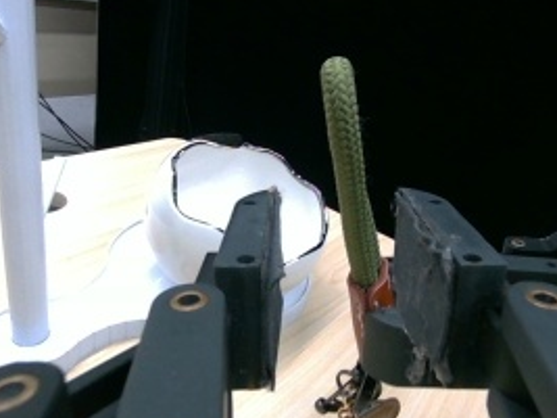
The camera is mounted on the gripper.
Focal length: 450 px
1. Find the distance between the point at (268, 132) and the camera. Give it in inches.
approx. 49.9 in
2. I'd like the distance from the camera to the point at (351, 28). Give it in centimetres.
approx. 104.7 cm
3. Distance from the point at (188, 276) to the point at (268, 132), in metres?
approx. 1.003 m
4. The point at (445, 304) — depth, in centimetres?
approx. 7.3 cm
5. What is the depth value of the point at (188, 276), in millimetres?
approx. 300 mm
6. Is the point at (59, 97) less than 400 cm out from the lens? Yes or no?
yes
